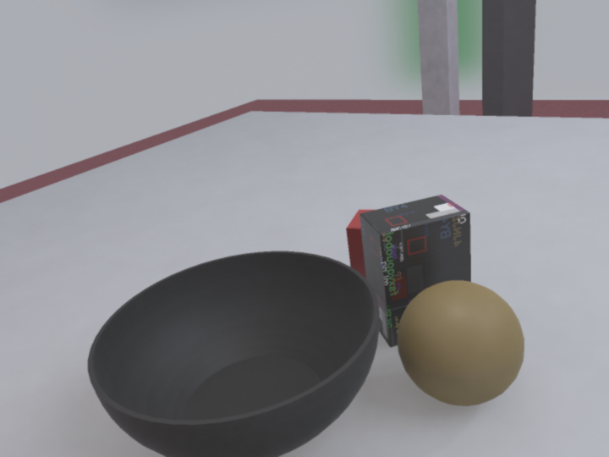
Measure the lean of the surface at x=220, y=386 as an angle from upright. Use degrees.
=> 90
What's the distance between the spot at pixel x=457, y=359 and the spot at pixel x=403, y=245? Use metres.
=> 0.083
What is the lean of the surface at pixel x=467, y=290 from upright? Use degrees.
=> 82
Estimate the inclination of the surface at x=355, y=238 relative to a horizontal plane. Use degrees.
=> 90
